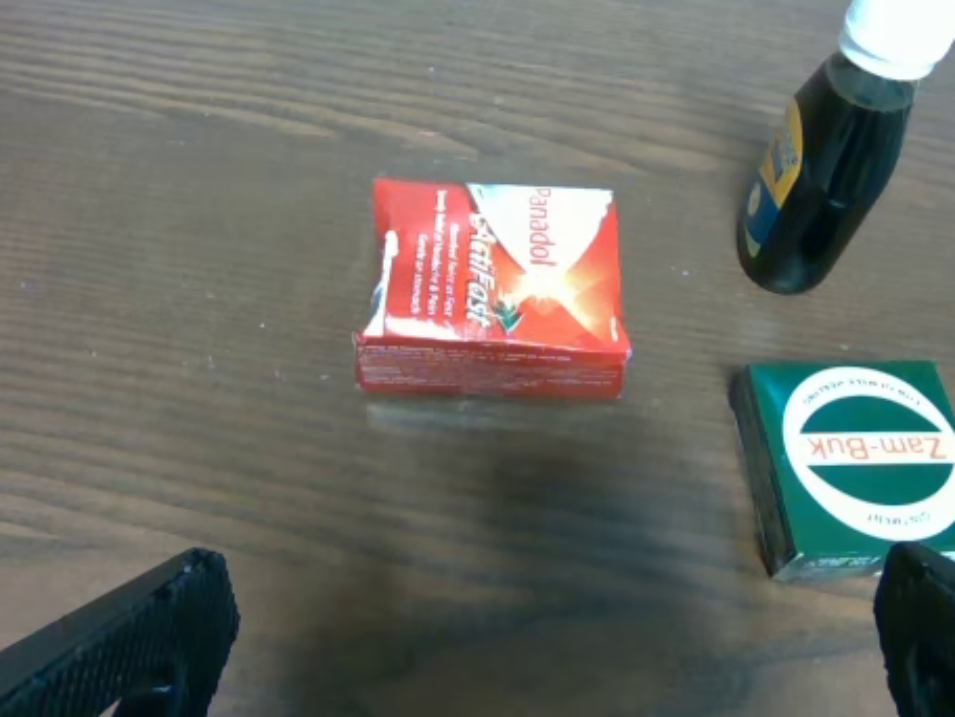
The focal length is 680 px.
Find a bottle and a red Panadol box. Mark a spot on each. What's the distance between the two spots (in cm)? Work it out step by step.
Bottle: pixel (830, 162), depth ≈ 21.9 cm
Red Panadol box: pixel (499, 290), depth ≈ 21.4 cm
Difference in the image plane ≈ 11.5 cm
Depth difference = 21.9 - 21.4 = 0.5 cm
Straight-line distance = √(difference in the image plane² + depth difference²) = √(11.5² + 0.5²) = 11.5 cm
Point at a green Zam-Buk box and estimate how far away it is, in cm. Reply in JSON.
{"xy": [865, 483], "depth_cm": 19.6}
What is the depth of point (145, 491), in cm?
20.2
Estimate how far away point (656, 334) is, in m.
0.25
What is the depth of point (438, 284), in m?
0.21
